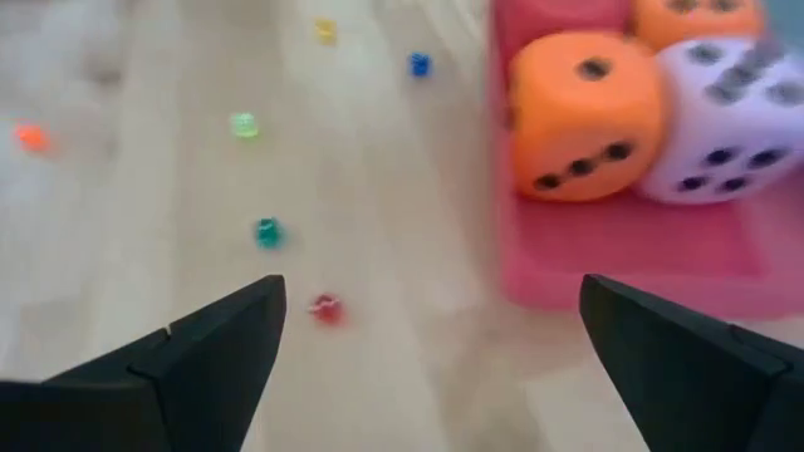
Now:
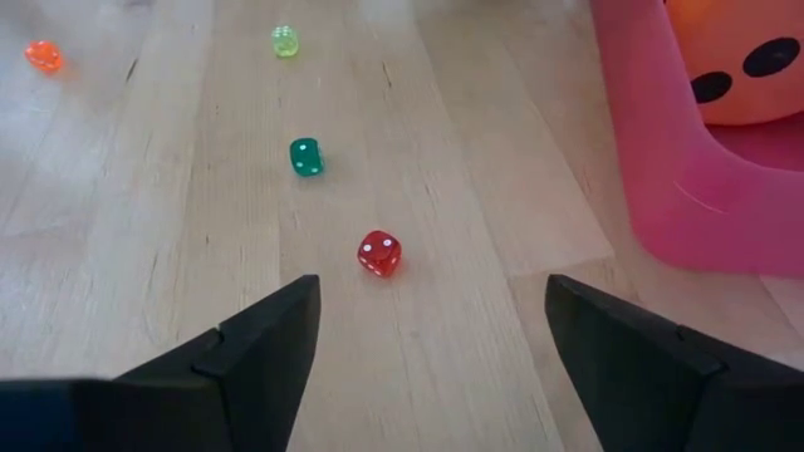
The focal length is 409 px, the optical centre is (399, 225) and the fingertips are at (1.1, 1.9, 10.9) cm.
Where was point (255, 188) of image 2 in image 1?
[228, 260]
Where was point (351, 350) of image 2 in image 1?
[307, 381]
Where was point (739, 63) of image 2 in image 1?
[564, 169]
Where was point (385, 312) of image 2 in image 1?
[331, 352]
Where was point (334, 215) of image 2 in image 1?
[292, 279]
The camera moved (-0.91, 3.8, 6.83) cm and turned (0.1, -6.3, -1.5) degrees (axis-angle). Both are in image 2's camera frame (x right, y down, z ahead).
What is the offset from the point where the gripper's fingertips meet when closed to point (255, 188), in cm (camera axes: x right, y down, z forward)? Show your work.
Match in image 1: (228, 260)
Lens distortion: small
With the camera's turn undone = (228, 260) rotated by (-0.1, 6.3, 1.5) degrees = (278, 256)
Disparity in y = 256 − 188 = 68 px
Pixels from centre = 256 − 225 = 31 px
Depth = (focal length × move down − pixels from centre × move ahead) / disparity = (409 × 3.8 − 31 × 6.83) / 68 = (1554.2 − 211.73) / 68 = 1342.47 / 68 = 19.7 cm
Right of the camera = (x − centre x) × depth / focal length = (255 − 399) × 19.7 / 409 = -6.9 cm
Down from the camera = (y − centre y) × depth / focal length = (188 − 225) × 19.7 / 409 = -1.8 cm
From the fingertips = (right, down, depth) − fingertips = (-6.9, -1.8, 19.7) − (1.1, 1.9, 10.9) = (-8.0, -3.7, 8.8) cm
Between the fingers? no
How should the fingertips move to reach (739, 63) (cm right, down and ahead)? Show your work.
Match in image 1: (564, 169)
Lens distortion: small
With the camera's turn undone = (564, 169) rotated by (-0.1, 6.3, 1.5) degrees = (620, 172)
Disparity in x = 620 − 739 = -119 px
Pixels from centre = 620 − 399 = 221 px
Depth = (focal length × move right − pixels from centre × move ahead) / disparity = (409 × (-0.91) − 221 × 6.83) / (-119) = (-372.19 − 1509.43) / (-119) = -1881.62 / (-119) = 15.8 cm
Right of the camera ≈ 13.3 cm
Down from the camera ≈ -6.4 cm
From the fingertips = (right, down, depth) − fingertips = (13.3, -6.4, 15.8) − (1.1, 1.9, 10.9) = (12.2, -8.3, 4.9) cm
Between the fingers? no
